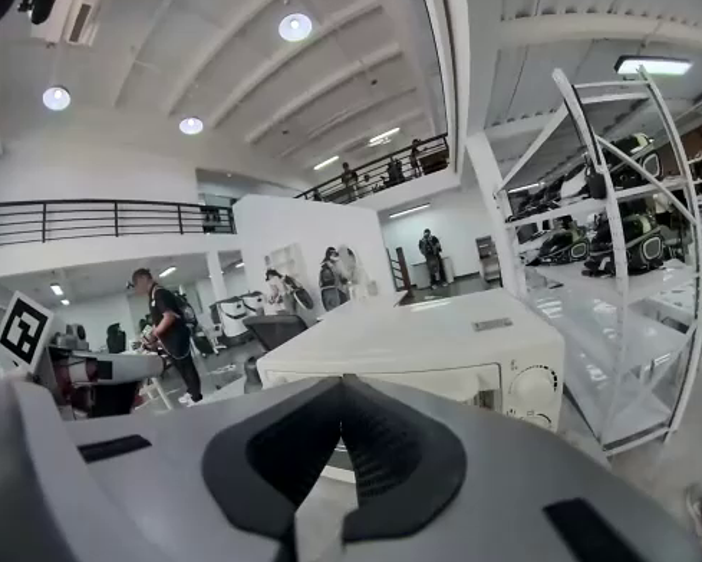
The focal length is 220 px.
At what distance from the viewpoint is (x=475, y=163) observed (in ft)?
7.277

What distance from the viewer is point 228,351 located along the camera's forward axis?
13.016 ft

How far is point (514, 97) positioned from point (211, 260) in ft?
20.296

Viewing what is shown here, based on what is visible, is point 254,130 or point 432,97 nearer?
point 432,97

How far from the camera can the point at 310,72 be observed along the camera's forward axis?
3.665 m

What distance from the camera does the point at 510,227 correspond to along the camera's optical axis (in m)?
2.135

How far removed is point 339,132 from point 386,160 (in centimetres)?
203.7

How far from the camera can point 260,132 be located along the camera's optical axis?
5.026m

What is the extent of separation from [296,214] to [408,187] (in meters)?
2.514

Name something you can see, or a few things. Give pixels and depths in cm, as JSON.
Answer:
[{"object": "toaster oven", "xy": [457, 345], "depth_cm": 22.7}]

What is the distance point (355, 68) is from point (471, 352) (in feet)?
19.515

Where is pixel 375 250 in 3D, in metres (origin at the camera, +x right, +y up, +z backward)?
(0.431, 0.528, -3.776)

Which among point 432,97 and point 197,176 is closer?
point 432,97

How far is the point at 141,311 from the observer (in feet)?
14.226

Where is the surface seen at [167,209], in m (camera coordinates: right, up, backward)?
(-4.095, 1.571, -3.786)

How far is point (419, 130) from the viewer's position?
5.228m

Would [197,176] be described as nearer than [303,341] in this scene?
No

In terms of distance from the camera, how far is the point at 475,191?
4.255 metres
